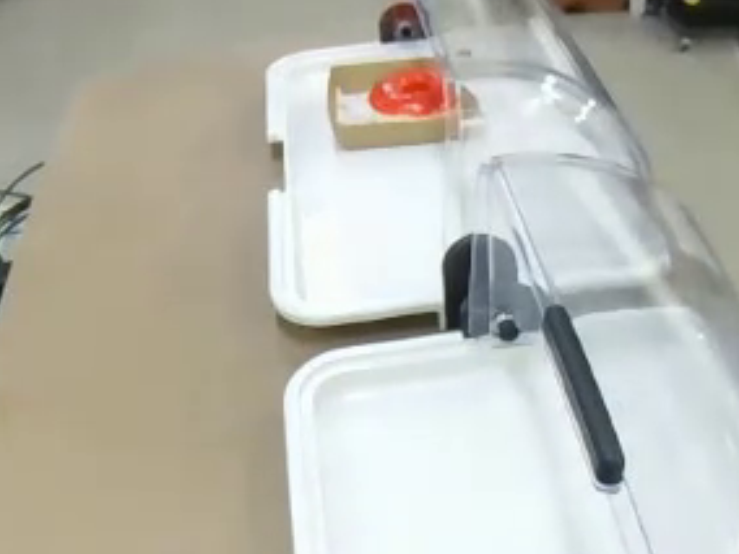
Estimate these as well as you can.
What's the camera depth reading for pixel (516, 427)? Give it in centimetres. Round it. Number only.
60
Does the camera see pixel (696, 81) at a greater distance than pixel (641, 188)? Write 1 for yes and 0 for no.
1
What's the distance from my viewpoint to pixel (292, 214)? Give it in centimetres. Round it. Number only.
80
